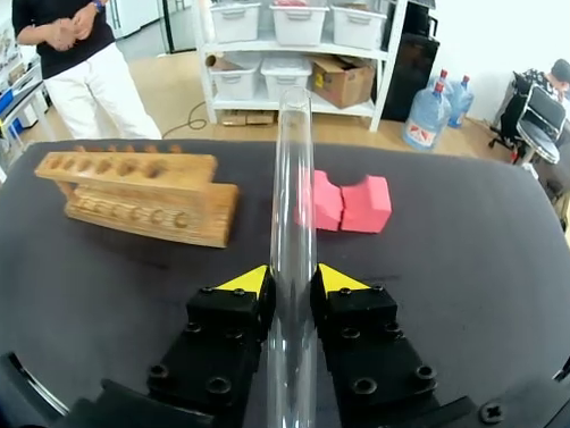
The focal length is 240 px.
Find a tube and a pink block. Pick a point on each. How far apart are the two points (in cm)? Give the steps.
Tube: pixel (293, 341), depth ≈ 8.9 cm
Pink block: pixel (368, 208), depth ≈ 21.1 cm
Gap in the image plane ≈ 8.0 cm
Depth gap = 21.1 - 8.9 = 12.2 cm
Total distance = √(gap in the image plane² + depth gap²) = √(8.0² + 12.2²) = 14.6 cm
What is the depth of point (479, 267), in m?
0.203
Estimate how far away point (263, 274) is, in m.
0.102
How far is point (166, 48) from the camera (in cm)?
272.3
